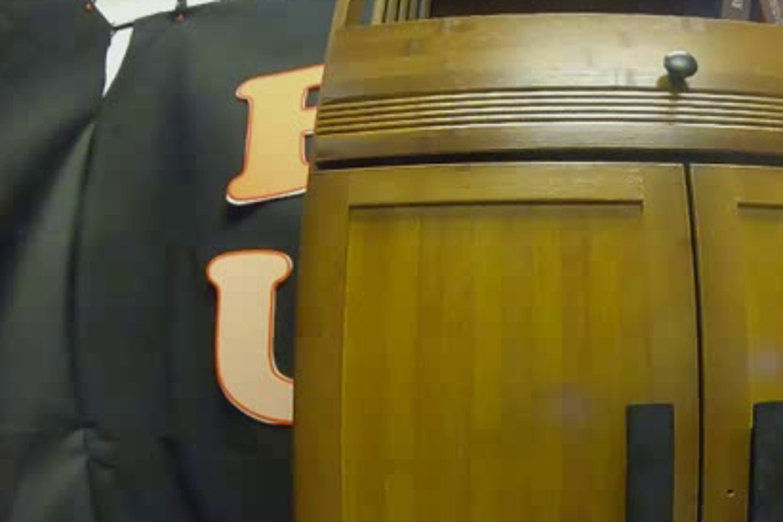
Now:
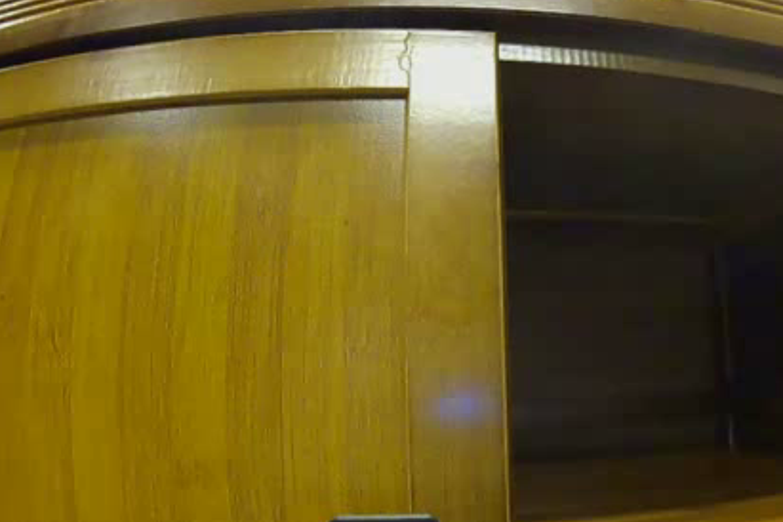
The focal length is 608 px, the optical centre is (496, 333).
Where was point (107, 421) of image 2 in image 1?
[497, 371]
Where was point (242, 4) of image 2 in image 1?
[541, 142]
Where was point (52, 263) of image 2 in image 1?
[458, 290]
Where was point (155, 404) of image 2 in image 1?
[525, 362]
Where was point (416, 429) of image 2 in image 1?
[656, 373]
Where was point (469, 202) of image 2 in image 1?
[679, 263]
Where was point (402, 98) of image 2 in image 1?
[640, 205]
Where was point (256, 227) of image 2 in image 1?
[575, 275]
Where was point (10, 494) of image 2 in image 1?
[427, 413]
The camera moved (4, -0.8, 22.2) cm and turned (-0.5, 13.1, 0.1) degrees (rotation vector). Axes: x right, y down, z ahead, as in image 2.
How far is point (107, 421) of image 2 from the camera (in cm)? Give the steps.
In image 1: (497, 371)
Lens distortion: too large to triangulate
Depth: about 17.5 cm
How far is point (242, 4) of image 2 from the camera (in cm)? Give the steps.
In image 1: (541, 142)
Lens distortion: too large to triangulate
Depth: about 20.4 cm
